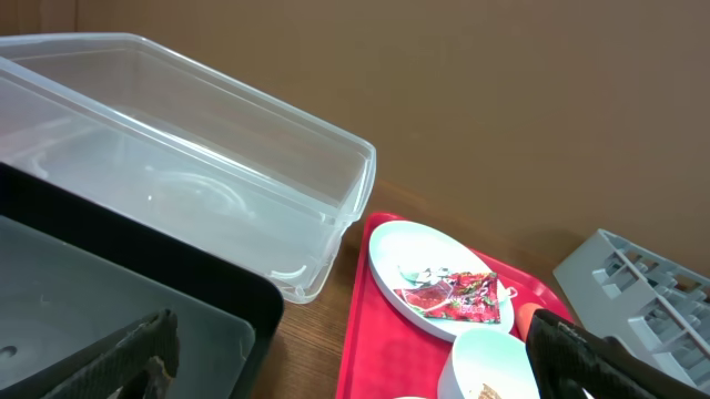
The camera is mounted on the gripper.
how far away is the spot at pixel (475, 114) from the spot at pixel (186, 309)
(Unit: cm) Leave out the unit.
47.5
What depth would a depth sensor at the camera report for the spot at pixel (414, 100) (cm)? Leave out the unit.
55.9
Where along the depth axis is the spot at pixel (223, 275), counting from the camera (cm)? Leave out the unit.
27.0
From the camera's point of view, is the spot at pixel (601, 190) or the spot at pixel (186, 309) farther away?
spot at pixel (601, 190)
What distance separates the spot at pixel (564, 140) from the camera (cm)? Leave out the unit.
55.5
Report the depth value at the spot at pixel (475, 114). (Unit: cm) Leave out the unit.
55.6
how far away is the spot at pixel (402, 162) from the camera in this shot
(Unit: cm) Leave out the unit.
61.0
